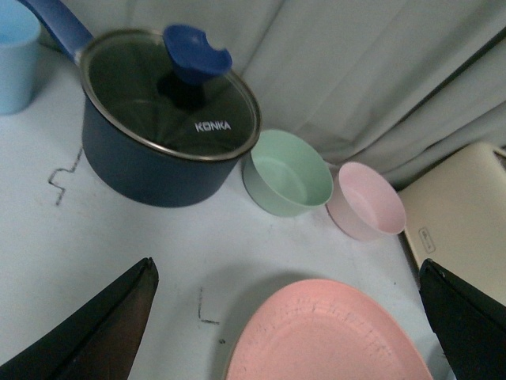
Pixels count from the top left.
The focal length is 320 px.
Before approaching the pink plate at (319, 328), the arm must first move 57 millimetres right and 203 millimetres down.
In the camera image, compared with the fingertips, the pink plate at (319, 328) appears lower.
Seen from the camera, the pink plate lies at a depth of 313 millimetres.
